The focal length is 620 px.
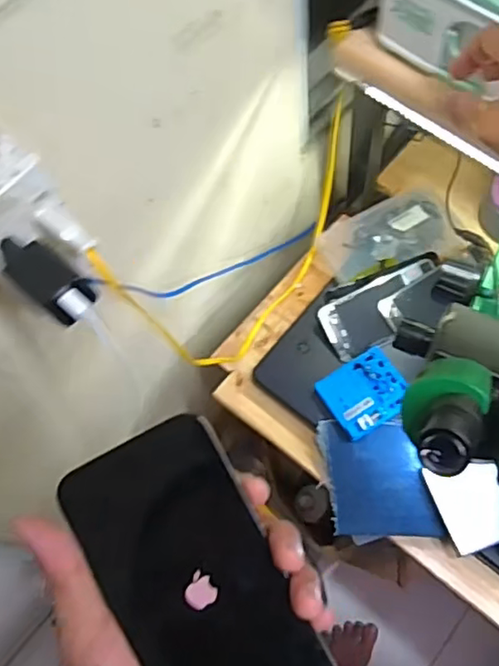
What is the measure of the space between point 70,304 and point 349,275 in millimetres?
447

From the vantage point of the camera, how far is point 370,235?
777 millimetres

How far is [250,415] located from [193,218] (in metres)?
0.242

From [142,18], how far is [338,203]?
42.2 centimetres

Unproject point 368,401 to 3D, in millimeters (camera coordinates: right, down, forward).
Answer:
(137, 76, 688)

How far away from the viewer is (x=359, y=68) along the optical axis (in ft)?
1.826

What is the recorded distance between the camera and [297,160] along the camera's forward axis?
29.69 inches

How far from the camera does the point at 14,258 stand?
399 millimetres

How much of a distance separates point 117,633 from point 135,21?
38.7 cm

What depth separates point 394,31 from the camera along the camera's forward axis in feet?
1.701

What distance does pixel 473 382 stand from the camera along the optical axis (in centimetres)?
42.9

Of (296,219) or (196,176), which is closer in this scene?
(196,176)

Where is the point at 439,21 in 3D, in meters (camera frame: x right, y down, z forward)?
(0.152, -0.245, 0.481)

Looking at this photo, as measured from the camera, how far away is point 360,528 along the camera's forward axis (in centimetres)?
66.8

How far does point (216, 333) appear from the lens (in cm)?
84.3

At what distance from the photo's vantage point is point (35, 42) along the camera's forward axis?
40.2 centimetres

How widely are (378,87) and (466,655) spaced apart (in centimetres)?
107.0

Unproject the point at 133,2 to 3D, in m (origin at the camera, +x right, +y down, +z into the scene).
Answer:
(-0.075, -0.223, 0.433)

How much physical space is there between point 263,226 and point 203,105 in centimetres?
25.9
